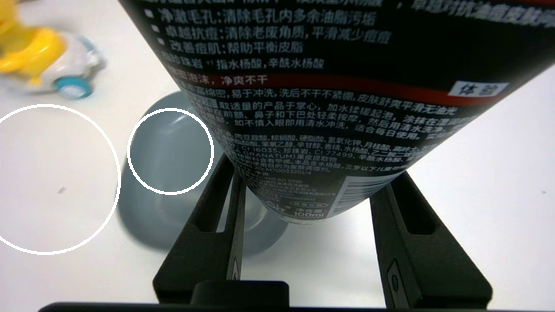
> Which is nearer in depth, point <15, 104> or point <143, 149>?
Point <143, 149> is closer to the camera.
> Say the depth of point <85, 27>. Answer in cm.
30 cm.
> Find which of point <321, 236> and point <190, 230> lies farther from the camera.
Point <321, 236> is more distant.
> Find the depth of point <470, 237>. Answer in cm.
It's 22 cm away.
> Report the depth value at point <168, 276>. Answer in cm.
That's 7 cm.
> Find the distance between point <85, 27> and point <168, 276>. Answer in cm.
I'd say 34 cm.
